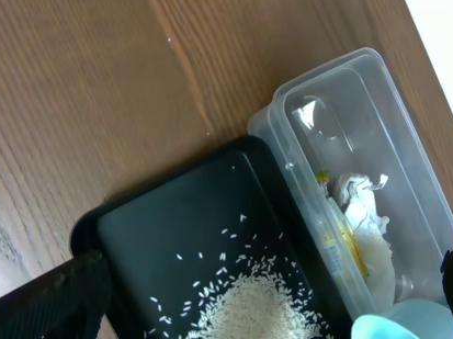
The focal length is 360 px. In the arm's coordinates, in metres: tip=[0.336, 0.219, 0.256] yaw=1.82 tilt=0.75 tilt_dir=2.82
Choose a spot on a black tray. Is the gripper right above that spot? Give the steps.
Black tray: pixel (162, 230)
Where the gripper would land: (141, 217)
Error right in the image: about 0.020 m
Error up in the image: about -0.012 m
Image right, in the arm's axes = (cos(yaw), sin(yaw)) = (cos(1.82), sin(1.82)) = (-0.247, 0.969)
Image up, in the arm's axes = (-sin(yaw), cos(yaw)) = (-0.969, -0.247)
Move = error right * image right + error up * image up = 0.020 * (-0.247, 0.969) + (-0.012) * (-0.969, -0.247) = (0.007, 0.022) m
New position = tip + move = (0.336, 0.219) + (0.007, 0.022) = (0.343, 0.241) m
Distance to move = sqrt(0.007^2 + 0.022^2) = 0.023 m
Lined up (within 0.02 m)? 0.023 >= 0.02, so no
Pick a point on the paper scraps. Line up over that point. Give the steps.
Paper scraps: pixel (364, 202)
Where the gripper would land: (141, 217)
Error right in the image: about 0.224 m
Error up in the image: about 0.016 m
Image right, in the arm's axes = (cos(yaw), sin(yaw)) = (cos(1.82), sin(1.82)) = (-0.247, 0.969)
Image up, in the arm's axes = (-sin(yaw), cos(yaw)) = (-0.969, -0.247)
Move = error right * image right + error up * image up = 0.224 * (-0.247, 0.969) + 0.016 * (-0.969, -0.247) = (-0.071, 0.213) m
New position = tip + move = (0.336, 0.219) + (-0.071, 0.213) = (0.265, 0.432) m
Distance to move = sqrt((-0.071)^2 + 0.213^2) = 0.225 m
Lined up before the move (within 0.02 m)? 0.225 >= 0.02, so no
